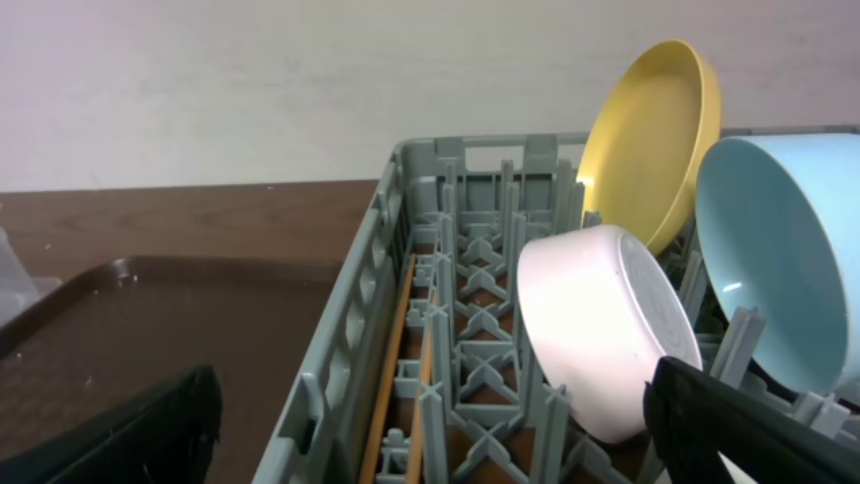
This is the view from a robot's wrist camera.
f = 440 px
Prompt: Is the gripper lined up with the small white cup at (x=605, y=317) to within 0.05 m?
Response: No.

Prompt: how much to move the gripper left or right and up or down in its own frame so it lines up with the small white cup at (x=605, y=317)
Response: 0.081 m right, 0.043 m down.

